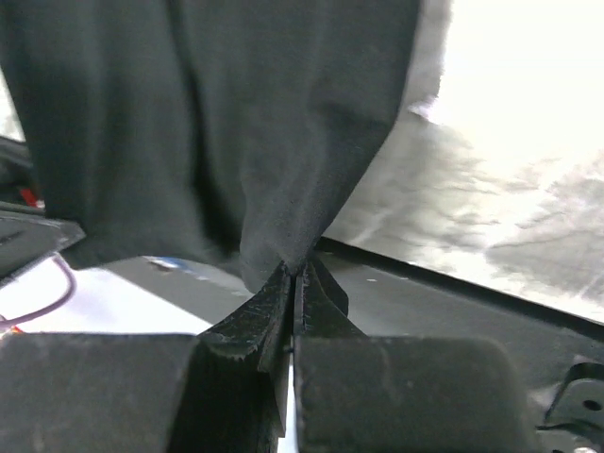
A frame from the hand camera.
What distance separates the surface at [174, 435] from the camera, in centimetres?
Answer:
3.3 centimetres or so.
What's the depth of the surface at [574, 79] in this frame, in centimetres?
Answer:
It's 11.0 centimetres away.
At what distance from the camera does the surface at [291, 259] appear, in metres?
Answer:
Around 0.144 metres.
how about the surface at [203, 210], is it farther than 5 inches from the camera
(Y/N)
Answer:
Y
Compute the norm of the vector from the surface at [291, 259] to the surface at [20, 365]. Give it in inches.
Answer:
Looks like 4.5 inches.
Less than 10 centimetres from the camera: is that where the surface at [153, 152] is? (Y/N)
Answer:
N
